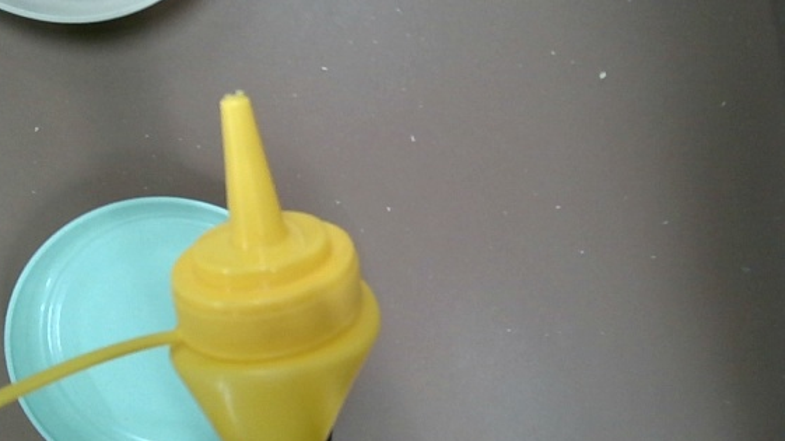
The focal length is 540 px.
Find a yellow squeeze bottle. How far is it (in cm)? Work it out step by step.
Location: (276, 308)
Edges: (177, 308), (362, 361)
Size in the image = sqrt((362 - 177)^2 + (361 - 308)^2) = 192 px
True size: about 3.8 cm
Distance = focal length * true size / size in the image = 540 * 3.8 / 192 = 10.7 cm
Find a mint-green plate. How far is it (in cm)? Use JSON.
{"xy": [121, 417], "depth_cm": 36.2}
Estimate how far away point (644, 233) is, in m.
0.365
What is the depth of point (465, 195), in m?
0.352
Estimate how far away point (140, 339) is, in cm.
34.9
